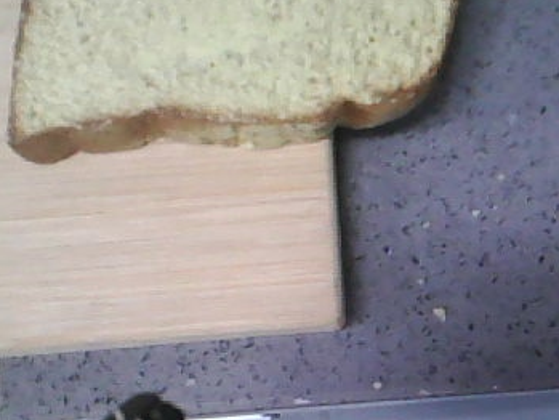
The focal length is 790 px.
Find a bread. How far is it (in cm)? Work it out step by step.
Position in the image: (265, 5)
Edge pixels: (23, 12), (454, 12)
Apparent size = 454 - 23 = 431 px
Physical size ≈ 13.8 cm
Depth = focal length * physical size / apparent size = 790 * 13.8 / 431 = 25.3 cm
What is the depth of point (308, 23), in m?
0.25
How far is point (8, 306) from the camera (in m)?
0.24
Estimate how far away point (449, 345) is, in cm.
25.5
